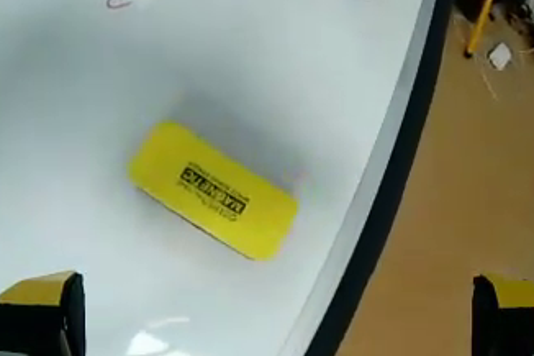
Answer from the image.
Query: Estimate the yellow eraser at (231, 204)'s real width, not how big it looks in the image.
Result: 4.7 cm
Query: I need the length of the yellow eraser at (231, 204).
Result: 10.8 cm
